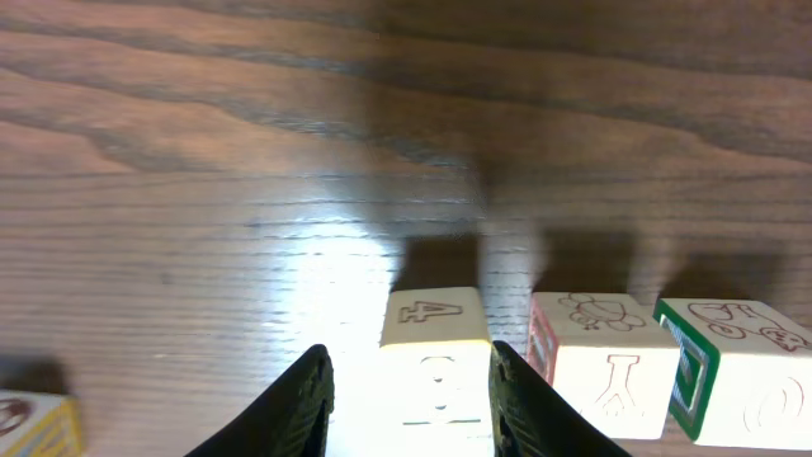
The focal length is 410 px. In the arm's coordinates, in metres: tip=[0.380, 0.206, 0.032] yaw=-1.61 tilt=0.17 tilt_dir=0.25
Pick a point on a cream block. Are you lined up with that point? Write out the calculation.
Cream block: pixel (435, 323)
Where the gripper would land: (403, 351)
Gap right in the picture ≈ 0.009 m
Gap up in the picture ≈ 0.003 m
Picture right, in the arm's axes = (cos(yaw), sin(yaw)) = (cos(-1.61), sin(-1.61)) = (-0.039, -0.999)
Picture up, in the arm's axes = (-sin(yaw), cos(yaw)) = (0.999, -0.039)
Move = gap right · picture right + gap up · picture up = 0.009 · (-0.039, -0.999) + 0.003 · (0.999, -0.039) = (0.003, -0.009) m
Goal = tip + move = (0.380, 0.206) + (0.003, -0.009) = (0.383, 0.197) m
Length of the move = √(0.003² + (-0.009)²) = 0.009 m
Lined up (within 0.02 m)? 0.009 < 0.02, so yes
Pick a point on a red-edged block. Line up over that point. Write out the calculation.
Red-edged block: pixel (603, 349)
Where the gripper would land: (403, 351)
Gap right in the picture ≈ 0.050 m
Gap up in the picture ≈ 0.002 m
Picture right, in the arm's axes = (cos(yaw), sin(yaw)) = (cos(-1.61), sin(-1.61)) = (-0.039, -0.999)
Picture up, in the arm's axes = (-sin(yaw), cos(yaw)) = (0.999, -0.039)
Move = gap right · picture right + gap up · picture up = 0.050 · (-0.039, -0.999) + 0.002 · (0.999, -0.039) = (0.000, -0.050) m
Goal = tip + move = (0.380, 0.206) + (0.000, -0.050) = (0.380, 0.156) m
Length of the move = √(0.000² + (-0.050)²) = 0.050 m
Already lined up (within 0.02 m)? 0.050 ≥ 0.02, so no
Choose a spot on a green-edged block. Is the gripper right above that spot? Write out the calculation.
Green-edged block: pixel (735, 362)
Where the gripper would land: (403, 351)
Gap right in the picture ≈ 0.082 m
Gap up in the picture ≈ 0.000 m
Picture right, in the arm's axes = (cos(yaw), sin(yaw)) = (cos(-1.61), sin(-1.61)) = (-0.039, -0.999)
Picture up, in the arm's axes = (-sin(yaw), cos(yaw)) = (0.999, -0.039)
Move = gap right · picture right + gap up · picture up = 0.082 · (-0.039, -0.999) + 0.000 · (0.999, -0.039) = (-0.003, -0.082) m
Goal = tip + move = (0.380, 0.206) + (-0.003, -0.082) = (0.377, 0.124) m
Length of the move = √((-0.003)² + (-0.082)²) = 0.082 m
Lined up (within 0.02 m)? 0.082 ≥ 0.02, so no
